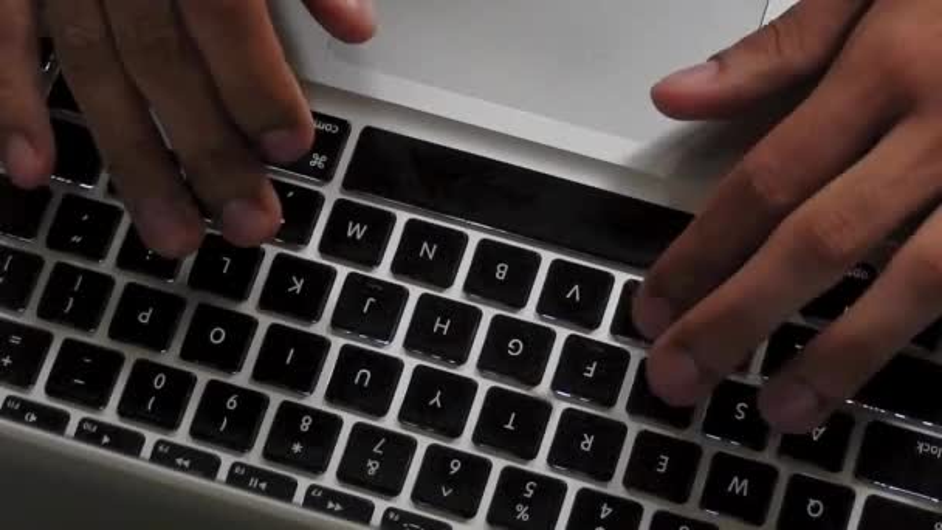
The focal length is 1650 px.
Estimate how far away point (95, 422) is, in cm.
41.7
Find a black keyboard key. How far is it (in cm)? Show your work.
Position in the image: (512, 199)
Opposite edges: (354, 158), (673, 239)
Span in pixels = sqrt((673 - 354)**2 + (239 - 158)**2) = 329 px
Physical span ~ 8.4 cm
Distance from the camera = focal length * physical span / span in pixels = 1650 * 8.4 / 329 = 42.1 cm
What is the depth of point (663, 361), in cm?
40.3
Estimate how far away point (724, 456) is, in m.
0.407
